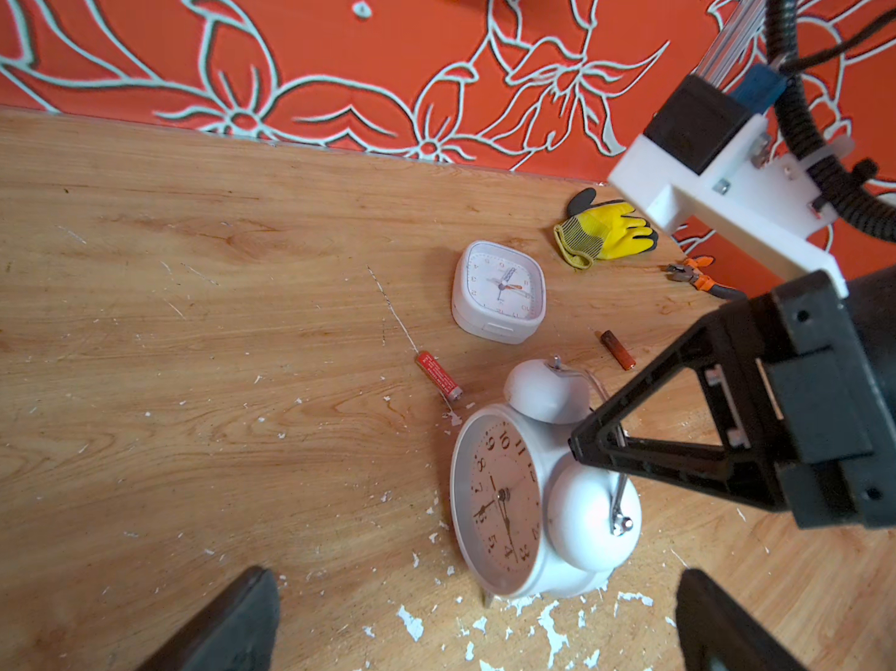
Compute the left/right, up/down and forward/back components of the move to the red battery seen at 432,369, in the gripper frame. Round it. 5 cm to the left / 8 cm down / 25 cm forward
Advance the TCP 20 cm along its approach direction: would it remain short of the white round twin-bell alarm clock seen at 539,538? no
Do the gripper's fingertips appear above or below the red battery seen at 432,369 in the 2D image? below
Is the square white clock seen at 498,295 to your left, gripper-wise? no
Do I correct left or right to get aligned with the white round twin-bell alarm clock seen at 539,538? right
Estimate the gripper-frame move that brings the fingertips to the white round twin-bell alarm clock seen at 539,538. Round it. 3 cm to the right / 9 cm down / 9 cm forward
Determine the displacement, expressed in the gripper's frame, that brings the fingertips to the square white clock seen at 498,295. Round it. 1 cm to the right / 5 cm down / 33 cm forward
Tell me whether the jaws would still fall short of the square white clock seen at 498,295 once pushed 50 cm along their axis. no
